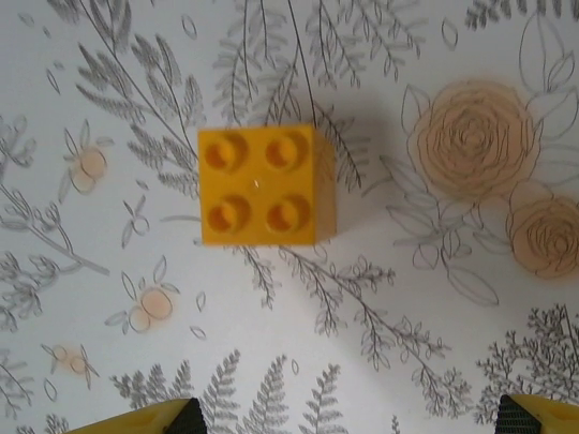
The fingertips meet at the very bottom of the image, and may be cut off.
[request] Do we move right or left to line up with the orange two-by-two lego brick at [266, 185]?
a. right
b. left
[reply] b
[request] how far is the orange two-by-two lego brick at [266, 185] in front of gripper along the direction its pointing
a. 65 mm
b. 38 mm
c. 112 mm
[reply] b
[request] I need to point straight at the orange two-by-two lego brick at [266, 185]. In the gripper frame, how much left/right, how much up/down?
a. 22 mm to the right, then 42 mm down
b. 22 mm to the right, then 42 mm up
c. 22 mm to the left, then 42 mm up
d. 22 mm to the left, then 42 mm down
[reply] c
